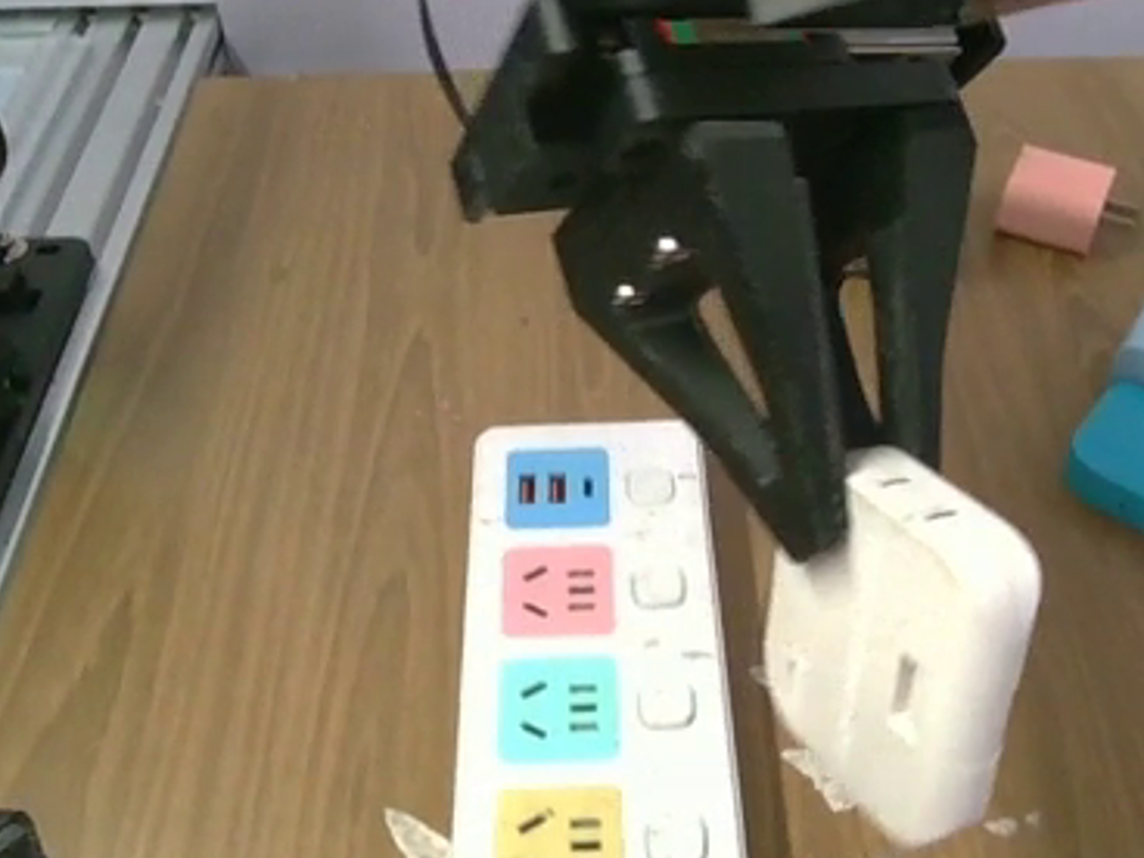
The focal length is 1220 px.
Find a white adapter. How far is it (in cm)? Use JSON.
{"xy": [893, 632], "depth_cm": 21.6}
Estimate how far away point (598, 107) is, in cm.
21.8
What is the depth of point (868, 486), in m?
0.221
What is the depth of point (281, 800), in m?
0.362
